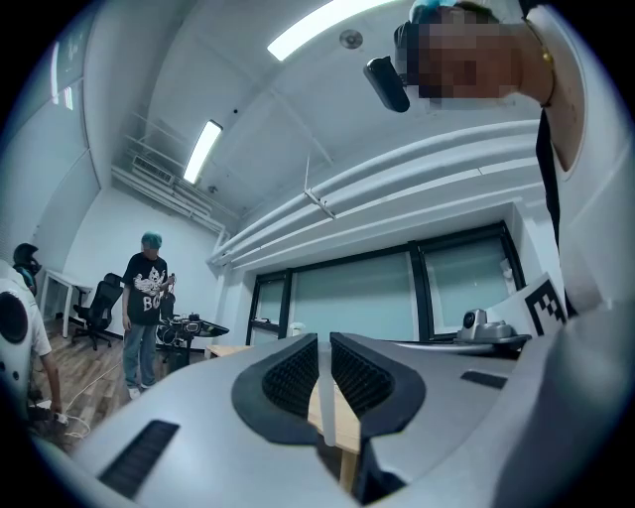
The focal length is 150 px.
The camera is separated from the surface at (412, 265) by one hundred twenty centimetres.
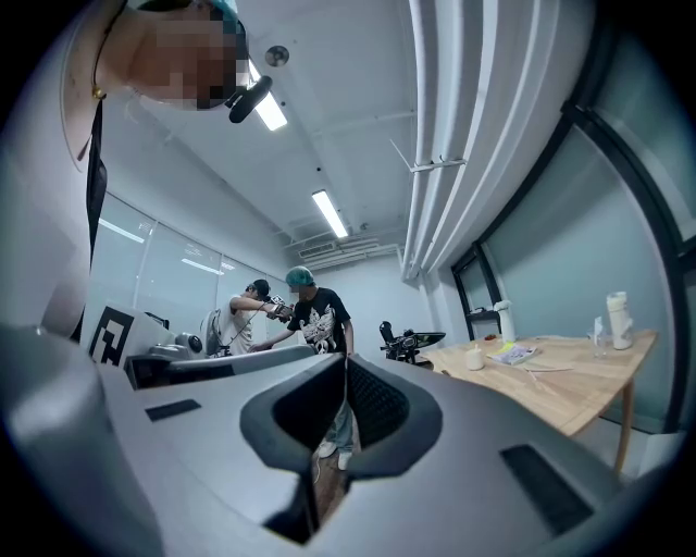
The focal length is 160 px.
The camera is separated from the surface at (343, 161) by two hundred eight centimetres.
